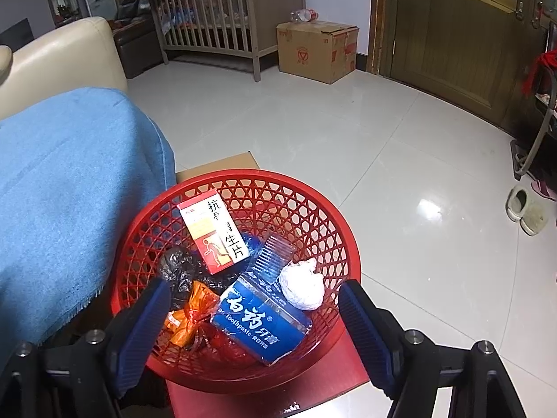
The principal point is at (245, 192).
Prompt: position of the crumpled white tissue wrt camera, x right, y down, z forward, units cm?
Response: (5.4, 8.2, 27.0)

